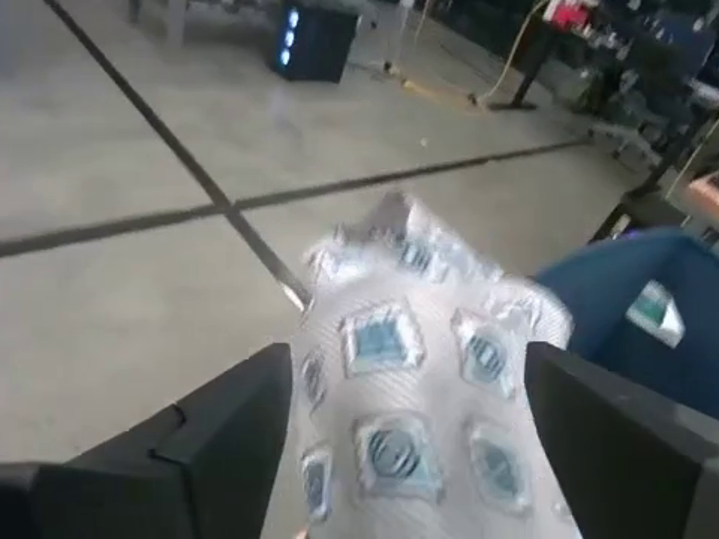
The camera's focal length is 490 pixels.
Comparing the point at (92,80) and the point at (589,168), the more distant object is the point at (589,168).
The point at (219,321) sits 1.58 metres from the camera.
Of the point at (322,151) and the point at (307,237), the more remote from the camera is the point at (322,151).
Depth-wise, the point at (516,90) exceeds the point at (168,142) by 2.00 metres.
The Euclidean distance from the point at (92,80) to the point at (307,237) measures 1.50 metres.
